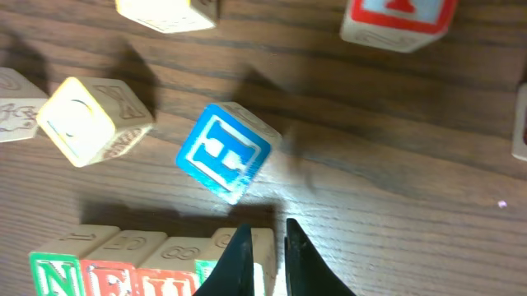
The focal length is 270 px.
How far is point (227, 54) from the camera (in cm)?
12.7
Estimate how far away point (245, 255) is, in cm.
7.2
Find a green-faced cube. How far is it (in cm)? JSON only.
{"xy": [53, 259], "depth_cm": 13.0}
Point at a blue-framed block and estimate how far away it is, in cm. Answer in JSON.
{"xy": [224, 152], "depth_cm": 10.3}
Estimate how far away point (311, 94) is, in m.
0.122
